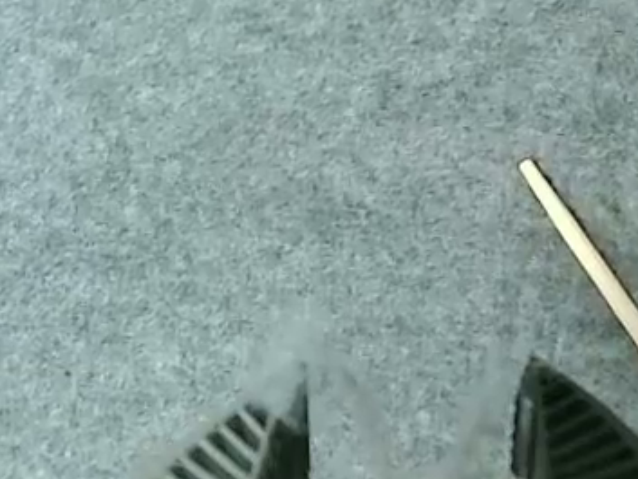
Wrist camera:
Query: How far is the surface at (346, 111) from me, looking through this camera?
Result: 27.2 centimetres
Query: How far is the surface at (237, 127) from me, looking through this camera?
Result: 28.4 centimetres
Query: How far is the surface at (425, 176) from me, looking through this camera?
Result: 25.6 centimetres
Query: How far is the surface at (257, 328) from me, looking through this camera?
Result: 26.2 centimetres
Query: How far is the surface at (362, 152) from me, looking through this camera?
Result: 26.6 centimetres
